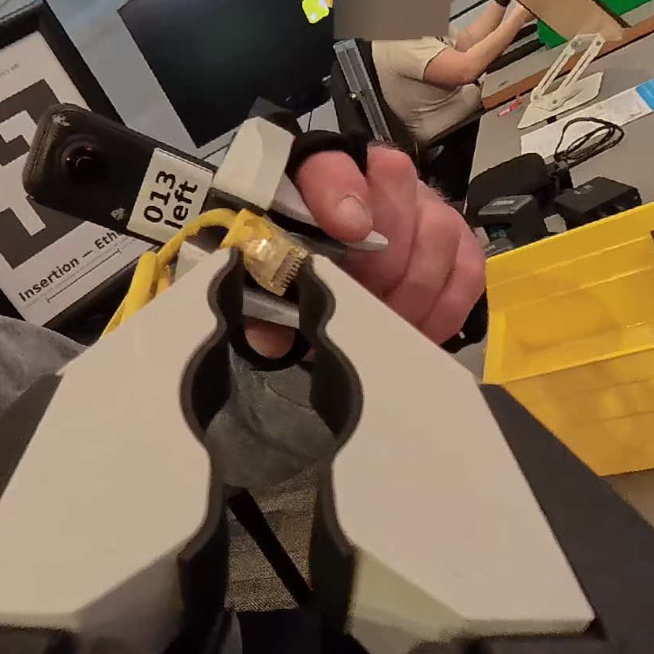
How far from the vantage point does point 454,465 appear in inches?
3.24

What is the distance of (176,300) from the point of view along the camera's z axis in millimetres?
110

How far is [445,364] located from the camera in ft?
0.331

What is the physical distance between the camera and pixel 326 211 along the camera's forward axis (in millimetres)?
191

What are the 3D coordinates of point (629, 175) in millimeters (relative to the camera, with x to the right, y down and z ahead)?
(415, -210, 930)

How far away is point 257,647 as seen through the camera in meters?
0.506

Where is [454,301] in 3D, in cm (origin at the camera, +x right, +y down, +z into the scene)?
(4.7, -0.9, 24.7)

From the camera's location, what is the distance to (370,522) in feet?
0.243

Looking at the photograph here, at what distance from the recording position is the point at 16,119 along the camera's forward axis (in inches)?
26.35

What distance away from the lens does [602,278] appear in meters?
0.585

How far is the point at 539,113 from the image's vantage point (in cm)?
145.0
